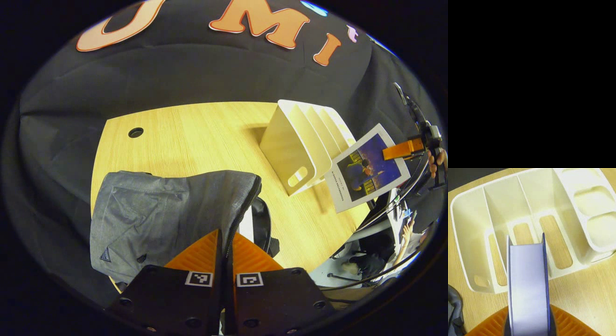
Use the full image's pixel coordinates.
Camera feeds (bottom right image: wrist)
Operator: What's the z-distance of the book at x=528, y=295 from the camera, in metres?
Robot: Somewhere near 0.123 m.
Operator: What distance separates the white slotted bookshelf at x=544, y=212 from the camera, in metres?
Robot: That's 0.440 m.
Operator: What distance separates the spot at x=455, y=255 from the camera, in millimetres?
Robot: Looks like 464 mm.
